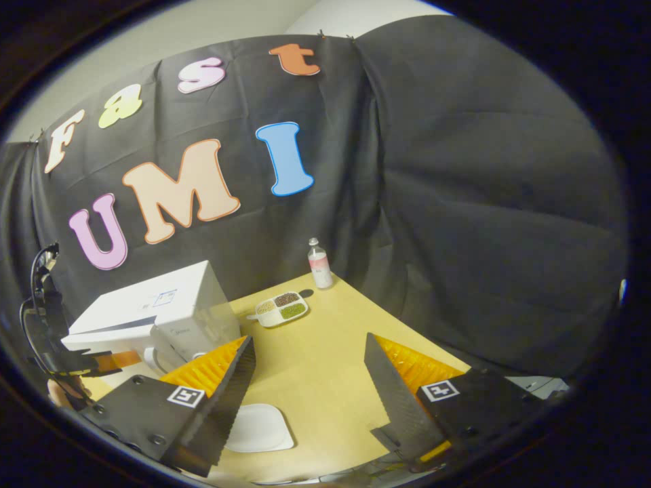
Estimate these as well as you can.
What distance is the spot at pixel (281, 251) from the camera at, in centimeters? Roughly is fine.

~83 centimeters

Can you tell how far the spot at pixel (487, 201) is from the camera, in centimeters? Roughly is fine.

~55 centimeters

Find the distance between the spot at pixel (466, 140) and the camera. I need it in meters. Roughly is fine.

~0.53 meters

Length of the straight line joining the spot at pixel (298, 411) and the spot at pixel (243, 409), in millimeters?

~116 millimeters

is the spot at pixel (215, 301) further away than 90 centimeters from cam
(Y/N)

N

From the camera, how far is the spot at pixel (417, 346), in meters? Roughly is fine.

~0.41 meters

